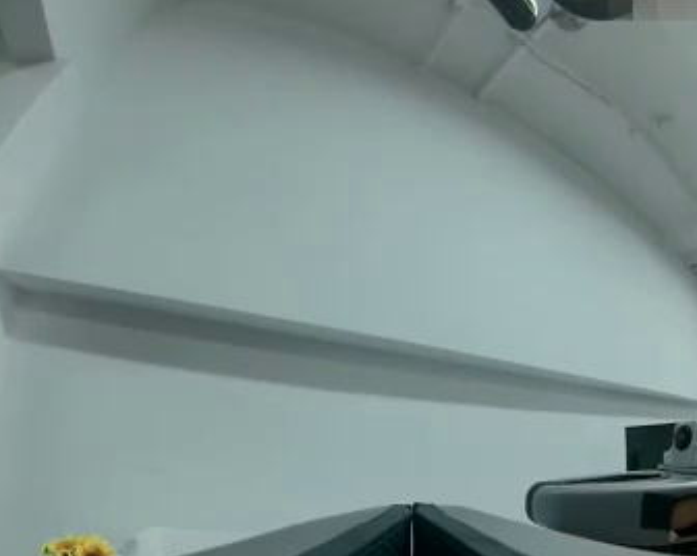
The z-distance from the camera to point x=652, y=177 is 180 cm.
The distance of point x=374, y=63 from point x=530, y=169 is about 101 cm.
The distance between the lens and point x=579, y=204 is 164 cm.
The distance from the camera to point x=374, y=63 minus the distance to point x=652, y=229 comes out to -54 cm.
